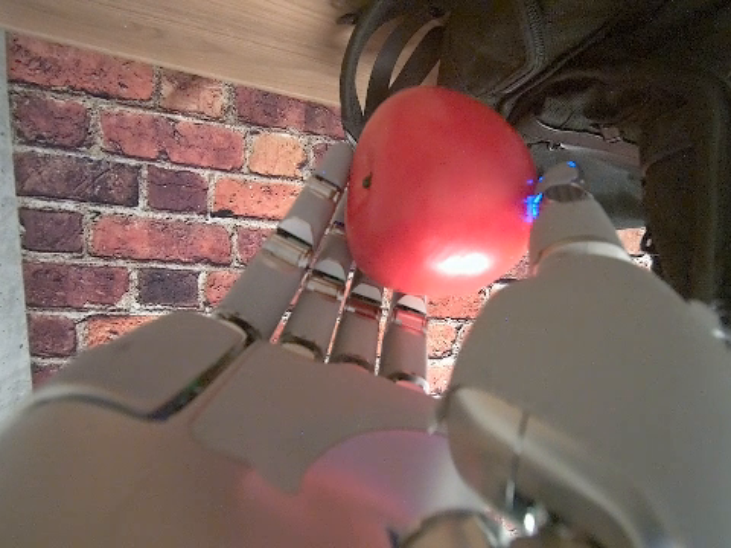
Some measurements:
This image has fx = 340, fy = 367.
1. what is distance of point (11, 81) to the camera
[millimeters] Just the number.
480
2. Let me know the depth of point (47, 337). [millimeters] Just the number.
511
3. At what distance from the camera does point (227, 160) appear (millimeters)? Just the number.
545
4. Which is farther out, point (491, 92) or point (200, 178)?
point (200, 178)
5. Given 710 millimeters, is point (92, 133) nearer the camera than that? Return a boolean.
True
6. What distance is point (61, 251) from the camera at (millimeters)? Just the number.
508
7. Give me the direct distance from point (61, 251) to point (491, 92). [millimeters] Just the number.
592
